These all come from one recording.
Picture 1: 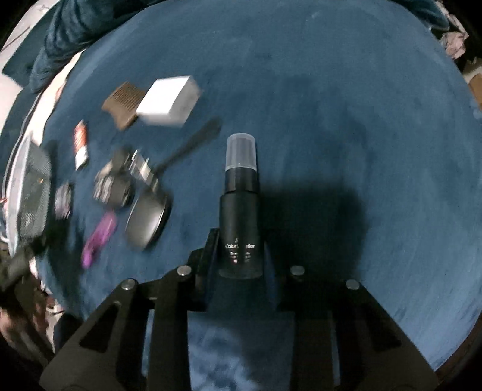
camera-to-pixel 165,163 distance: 0.145 m.
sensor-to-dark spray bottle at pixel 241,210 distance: 0.104 m.
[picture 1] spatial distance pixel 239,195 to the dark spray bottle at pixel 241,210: 0.009 m.
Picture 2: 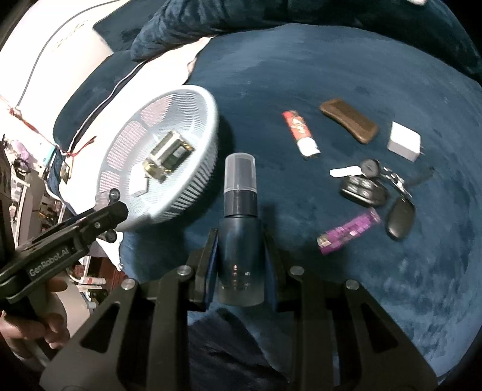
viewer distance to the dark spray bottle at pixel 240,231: 0.100 m.
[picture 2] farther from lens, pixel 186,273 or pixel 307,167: Pixel 307,167.
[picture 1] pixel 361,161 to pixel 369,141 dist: 0.020 m.
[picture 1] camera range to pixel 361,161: 0.110 m.
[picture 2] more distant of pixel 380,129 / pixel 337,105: Pixel 337,105.
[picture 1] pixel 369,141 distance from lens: 0.110 m.
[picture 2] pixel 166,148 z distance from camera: 0.268 m.
